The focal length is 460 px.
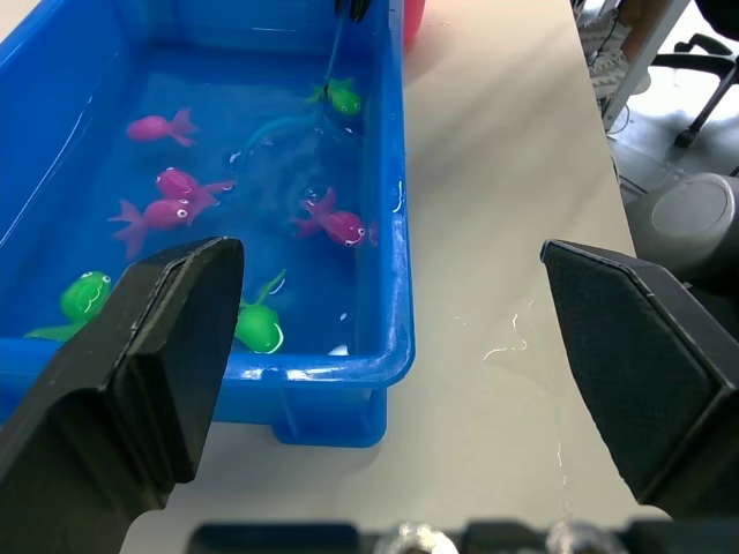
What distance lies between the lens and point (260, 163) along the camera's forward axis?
257 millimetres

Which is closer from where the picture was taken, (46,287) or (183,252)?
(183,252)

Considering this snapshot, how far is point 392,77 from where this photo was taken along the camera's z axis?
0.707ft

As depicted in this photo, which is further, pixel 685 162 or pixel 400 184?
pixel 685 162

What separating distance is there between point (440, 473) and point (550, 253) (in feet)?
0.41

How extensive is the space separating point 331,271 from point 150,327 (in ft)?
0.54

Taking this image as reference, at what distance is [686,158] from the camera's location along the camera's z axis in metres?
1.00

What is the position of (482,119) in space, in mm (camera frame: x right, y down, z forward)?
(83, -116, 330)

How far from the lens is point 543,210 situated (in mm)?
287

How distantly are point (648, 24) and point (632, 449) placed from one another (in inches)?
45.66

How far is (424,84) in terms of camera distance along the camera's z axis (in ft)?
1.13

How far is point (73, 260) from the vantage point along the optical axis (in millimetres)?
213

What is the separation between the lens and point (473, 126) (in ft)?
1.06

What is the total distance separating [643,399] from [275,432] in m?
0.15

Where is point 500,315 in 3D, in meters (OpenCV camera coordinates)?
(0.067, 0.019, 0.230)

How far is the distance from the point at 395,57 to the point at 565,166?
152 millimetres

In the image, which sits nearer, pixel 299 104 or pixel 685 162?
pixel 299 104

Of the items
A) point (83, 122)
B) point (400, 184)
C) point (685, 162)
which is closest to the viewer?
point (400, 184)

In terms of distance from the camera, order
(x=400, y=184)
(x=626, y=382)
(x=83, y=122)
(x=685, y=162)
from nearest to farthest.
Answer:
(x=626, y=382), (x=400, y=184), (x=83, y=122), (x=685, y=162)

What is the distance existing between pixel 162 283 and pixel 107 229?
0.19 meters

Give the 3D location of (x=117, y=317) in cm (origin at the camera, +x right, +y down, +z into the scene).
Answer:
(-3.4, 0.5, 6.1)

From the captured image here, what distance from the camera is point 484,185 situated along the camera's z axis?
0.957 feet

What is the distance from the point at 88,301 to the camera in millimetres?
192
